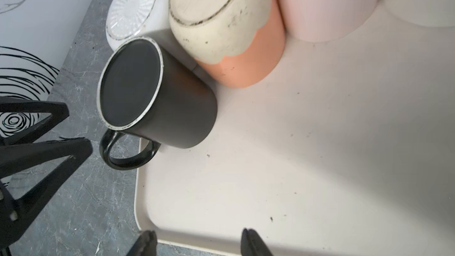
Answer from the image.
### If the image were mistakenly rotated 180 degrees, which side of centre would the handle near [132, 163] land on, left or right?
right

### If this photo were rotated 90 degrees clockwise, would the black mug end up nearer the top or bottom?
top

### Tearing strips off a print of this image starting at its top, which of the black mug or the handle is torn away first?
the black mug

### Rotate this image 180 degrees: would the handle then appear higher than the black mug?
yes

